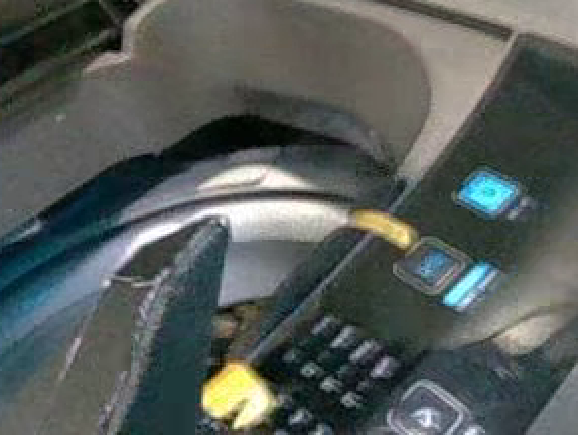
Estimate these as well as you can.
<question>How far is the control panel near (460,327) located from the spot at pixel (194,81)?</question>
<answer>about 313 mm</answer>
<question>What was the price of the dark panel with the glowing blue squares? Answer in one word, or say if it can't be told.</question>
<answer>Unknown</answer>
<question>How far does the spot at pixel (470,359) sit from the spot at pixel (258,65)?</question>
<answer>about 296 mm</answer>
<question>Which is the more faraway one, the spot at pixel (196,274) or the control panel near (460,327)?</question>
<answer>the control panel near (460,327)</answer>
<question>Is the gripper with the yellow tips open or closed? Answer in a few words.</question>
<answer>It is open</answer>
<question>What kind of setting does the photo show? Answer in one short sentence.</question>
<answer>It shows a close-up of a dark panel with lit blue markings beside a greyish molded surface.</answer>
